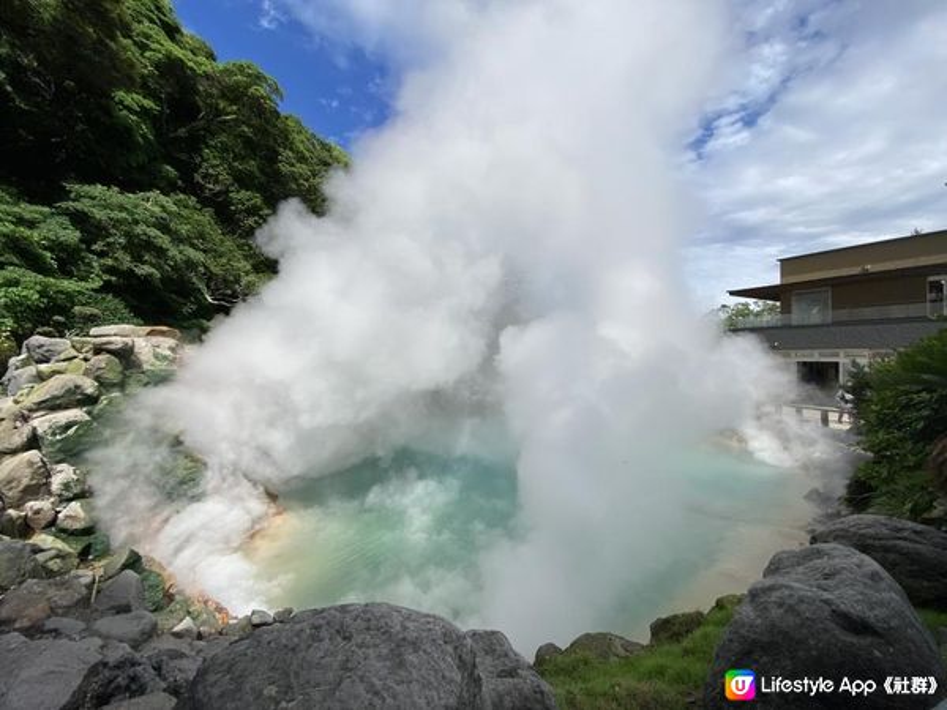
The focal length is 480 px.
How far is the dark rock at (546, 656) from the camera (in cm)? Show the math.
Opposite edges: (533, 664), (562, 650)
Actual span ≈ 34.4 cm
Apparent span = √((562 − 533)² + (664 − 650)²) = 32 px
Depth = focal length × actual span ÷ apparent span = 480 × 34.4 ÷ 32 = 516.0 cm
